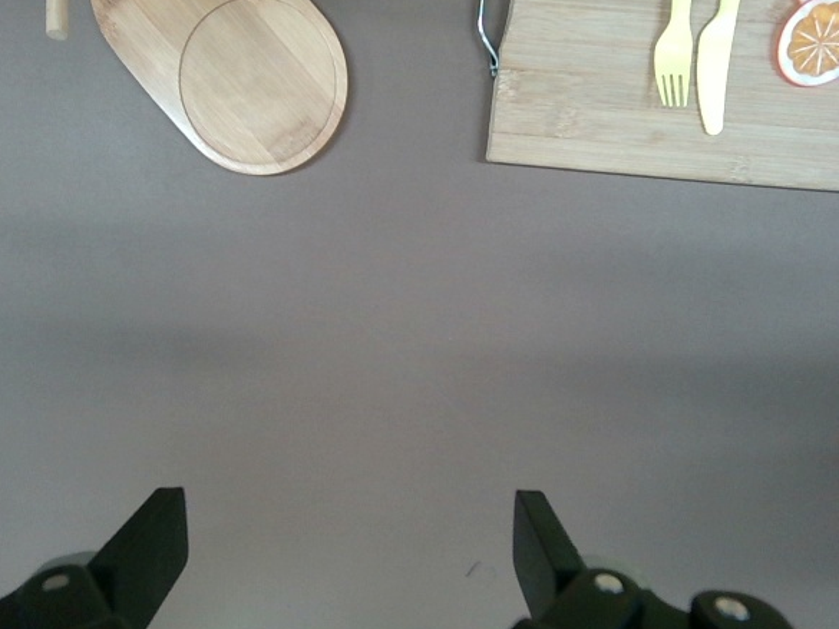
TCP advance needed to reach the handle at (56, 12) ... 144 millimeters
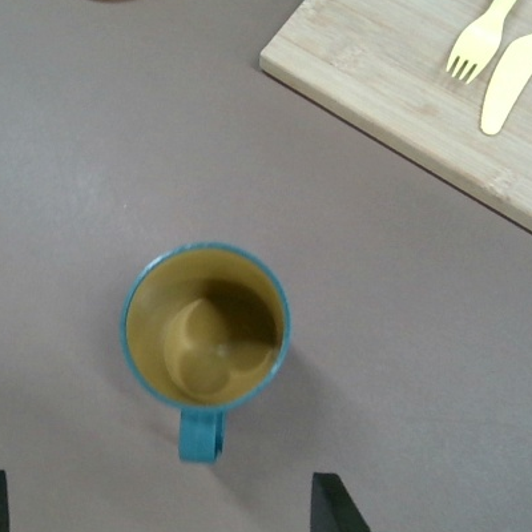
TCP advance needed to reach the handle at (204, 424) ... 86 millimeters
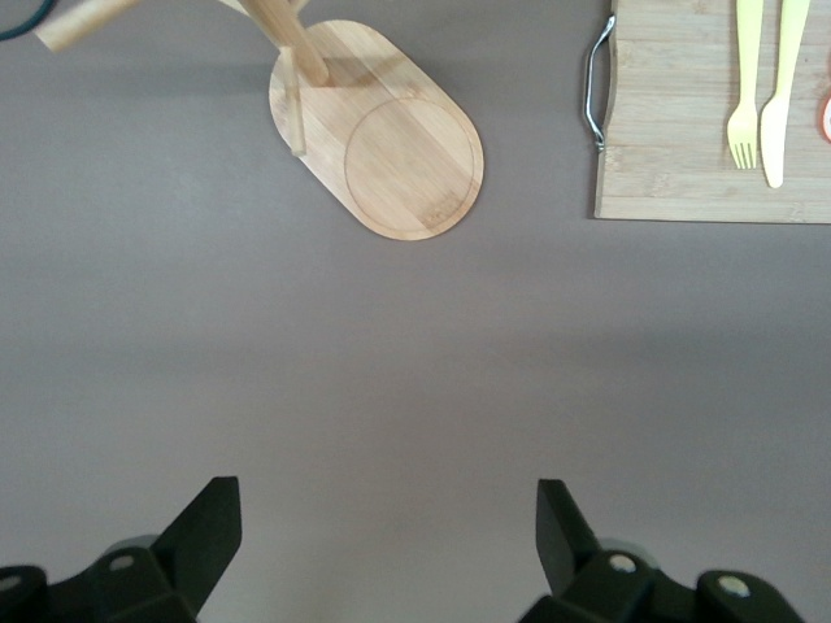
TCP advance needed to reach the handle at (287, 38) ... 189 millimeters
